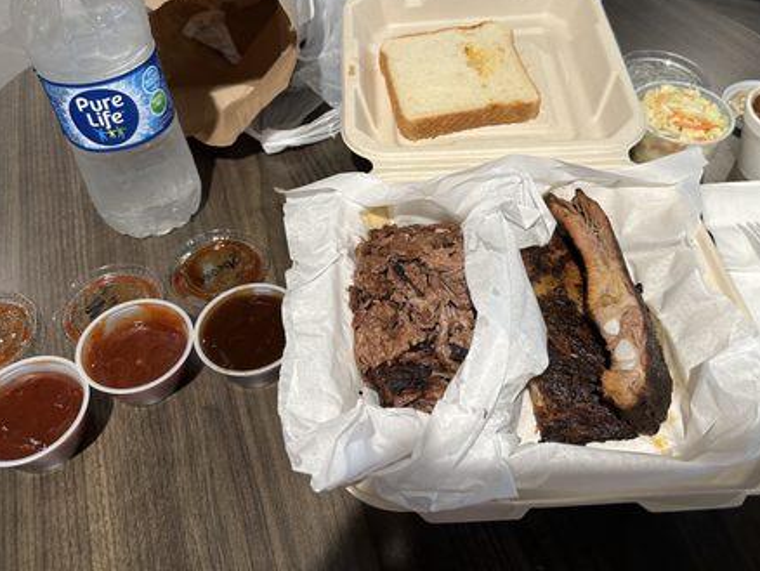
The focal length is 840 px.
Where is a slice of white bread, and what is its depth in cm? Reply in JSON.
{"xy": [457, 80], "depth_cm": 56.0}
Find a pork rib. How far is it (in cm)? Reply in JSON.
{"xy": [618, 316], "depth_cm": 40.8}
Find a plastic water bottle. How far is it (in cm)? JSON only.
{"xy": [101, 77], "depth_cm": 43.2}
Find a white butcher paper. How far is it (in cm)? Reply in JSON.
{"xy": [514, 347], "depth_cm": 37.7}
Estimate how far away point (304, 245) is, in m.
0.441
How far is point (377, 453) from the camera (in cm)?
35.5
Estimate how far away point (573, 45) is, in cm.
59.9
